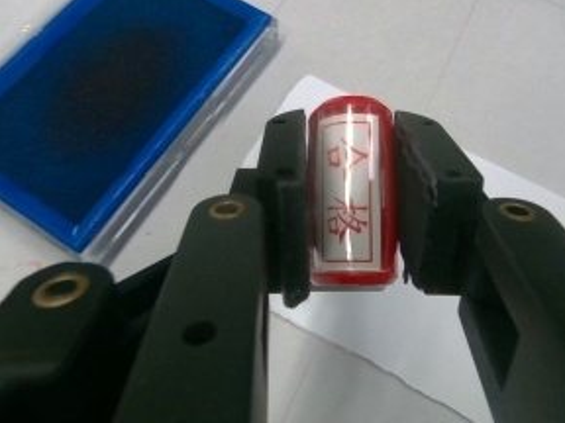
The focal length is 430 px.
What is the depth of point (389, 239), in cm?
10.3
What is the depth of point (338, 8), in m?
0.224
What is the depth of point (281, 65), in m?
0.210
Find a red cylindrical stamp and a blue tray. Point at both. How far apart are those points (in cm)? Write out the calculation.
Red cylindrical stamp: pixel (350, 124), depth ~ 10.6 cm
Blue tray: pixel (61, 132), depth ~ 17.7 cm
Difference in the image plane ~ 11.5 cm
Depth difference = 17.7 - 10.6 = 7.1 cm
Straight-line distance = sqrt(difference in the image plane**2 + depth difference**2) = sqrt(11.5**2 + 7.1**2) = 13.5 cm
